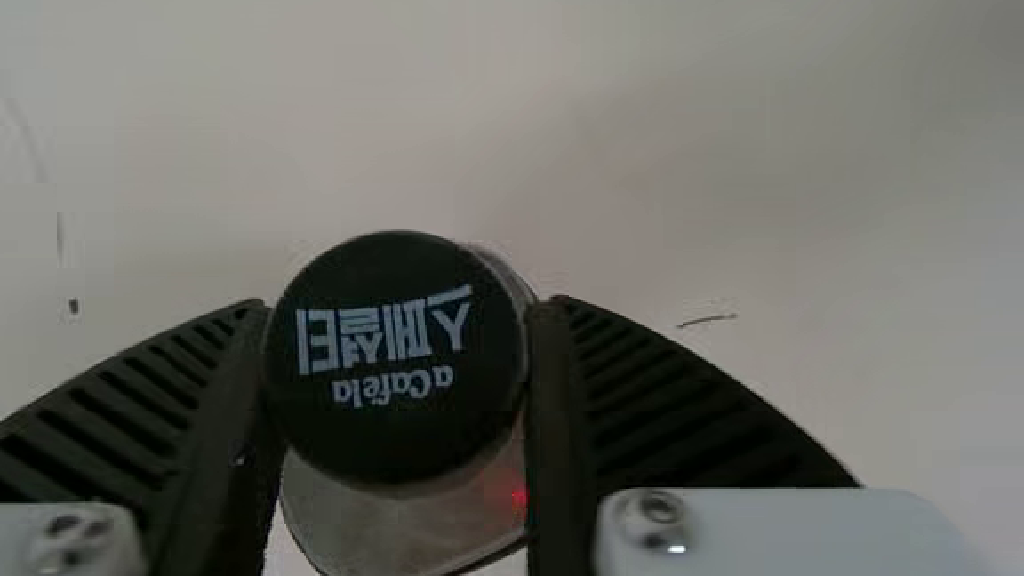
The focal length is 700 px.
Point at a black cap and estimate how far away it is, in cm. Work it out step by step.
Pixel: (393, 340)
Edge pixels: (265, 357), (523, 357)
Apparent size = 523 - 265 = 258 px
Real size: about 3.9 cm
Distance = focal length * real size / apparent size = 700 * 3.9 / 258 = 10.6 cm
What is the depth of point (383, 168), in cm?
29.5
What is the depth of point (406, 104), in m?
0.305
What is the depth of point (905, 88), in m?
0.287
